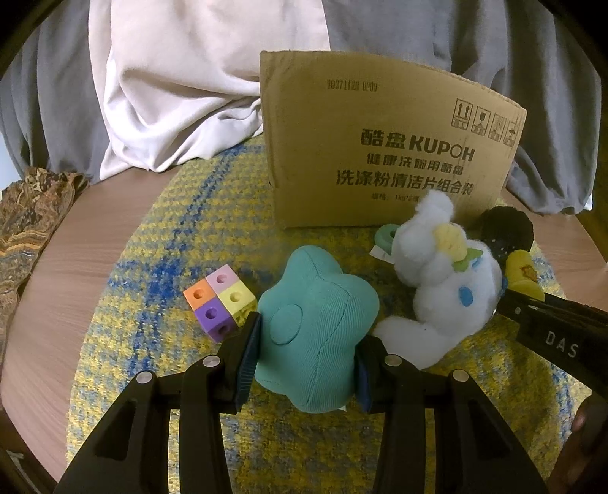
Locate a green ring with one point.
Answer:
(386, 236)

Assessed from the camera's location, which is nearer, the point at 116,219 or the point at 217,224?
the point at 217,224

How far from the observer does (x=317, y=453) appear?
0.096m

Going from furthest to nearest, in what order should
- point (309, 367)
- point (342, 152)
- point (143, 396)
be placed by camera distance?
1. point (342, 152)
2. point (309, 367)
3. point (143, 396)

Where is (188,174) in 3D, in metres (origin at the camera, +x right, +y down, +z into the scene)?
(-0.173, -0.128, 0.310)

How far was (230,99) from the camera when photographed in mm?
334

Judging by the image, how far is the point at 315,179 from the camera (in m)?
0.172

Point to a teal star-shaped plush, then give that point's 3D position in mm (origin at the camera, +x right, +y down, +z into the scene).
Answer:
[315, 334], at (6, 30, 87)

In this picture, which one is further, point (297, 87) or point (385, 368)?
point (297, 87)

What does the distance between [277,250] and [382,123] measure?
0.132m

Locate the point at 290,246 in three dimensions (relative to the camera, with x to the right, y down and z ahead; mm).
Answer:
(-10, -10, 201)

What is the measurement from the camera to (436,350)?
11.4cm

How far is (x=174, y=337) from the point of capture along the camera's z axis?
0.145 m

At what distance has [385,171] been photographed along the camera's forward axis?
165mm

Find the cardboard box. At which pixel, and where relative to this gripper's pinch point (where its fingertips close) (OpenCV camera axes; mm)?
(380, 152), offset (59, -113, 22)

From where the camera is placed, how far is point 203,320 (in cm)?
13.6

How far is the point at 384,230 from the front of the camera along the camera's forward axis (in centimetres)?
19.2

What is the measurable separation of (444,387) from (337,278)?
0.061m

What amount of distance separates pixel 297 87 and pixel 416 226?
0.377 ft

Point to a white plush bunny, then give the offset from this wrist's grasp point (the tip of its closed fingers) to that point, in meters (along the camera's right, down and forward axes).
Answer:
(444,281), offset (0.082, -0.021, -0.016)

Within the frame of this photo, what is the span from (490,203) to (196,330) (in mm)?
296
